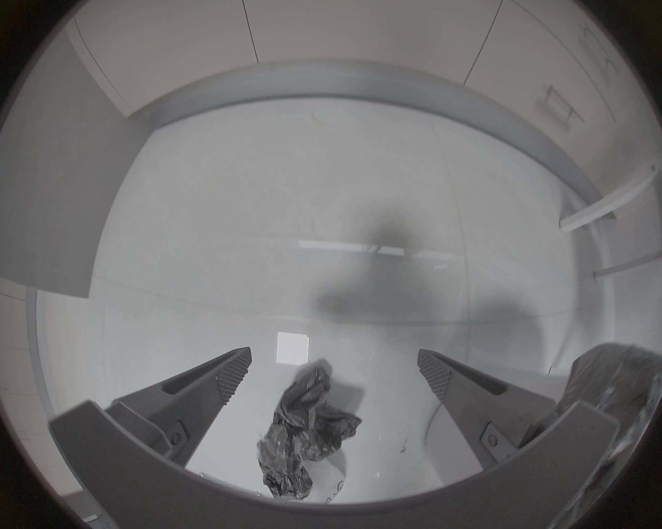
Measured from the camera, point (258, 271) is 0.22 metres away.
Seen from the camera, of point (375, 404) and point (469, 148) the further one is point (469, 148).
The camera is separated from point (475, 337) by 0.20 metres.
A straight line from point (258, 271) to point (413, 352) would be 0.22 metres long.
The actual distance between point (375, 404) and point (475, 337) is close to 0.17 metres.
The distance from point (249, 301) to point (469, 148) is 0.51 metres.
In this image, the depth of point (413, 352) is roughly 0.20 metres.
